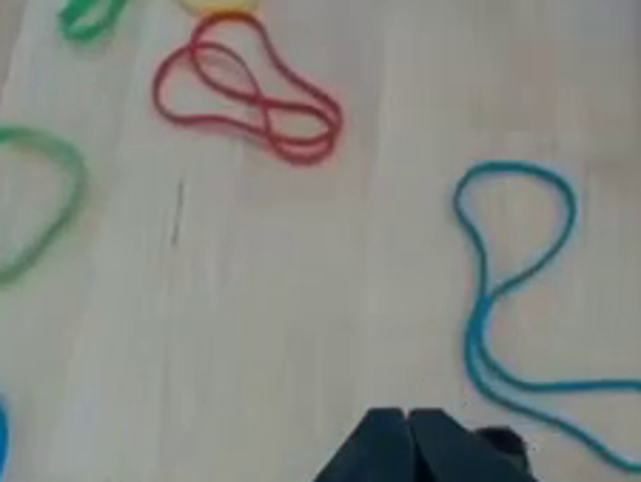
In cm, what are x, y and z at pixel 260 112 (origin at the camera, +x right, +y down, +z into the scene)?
(-2.2, -4.6, 33.8)

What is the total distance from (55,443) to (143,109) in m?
0.12

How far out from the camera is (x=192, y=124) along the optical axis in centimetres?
33.6

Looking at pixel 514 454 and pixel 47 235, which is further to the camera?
pixel 47 235

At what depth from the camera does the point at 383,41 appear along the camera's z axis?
35.3 cm

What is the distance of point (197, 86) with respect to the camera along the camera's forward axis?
0.34 meters

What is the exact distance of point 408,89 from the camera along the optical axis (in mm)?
343

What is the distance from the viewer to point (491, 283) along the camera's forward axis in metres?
0.31

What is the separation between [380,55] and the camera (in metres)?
0.35

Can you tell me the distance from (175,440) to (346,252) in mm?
85

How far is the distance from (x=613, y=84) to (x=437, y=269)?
0.332 feet

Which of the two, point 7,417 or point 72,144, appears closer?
point 7,417

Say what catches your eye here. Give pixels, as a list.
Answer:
- blue band [480,318]

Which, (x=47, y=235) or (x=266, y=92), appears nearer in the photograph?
(x=47, y=235)

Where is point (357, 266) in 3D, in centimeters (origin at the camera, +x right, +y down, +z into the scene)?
(1.2, 0.9, 31.1)

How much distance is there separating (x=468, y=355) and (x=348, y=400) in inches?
1.63

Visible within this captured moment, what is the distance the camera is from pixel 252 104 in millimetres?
340

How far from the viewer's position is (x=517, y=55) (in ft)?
1.15
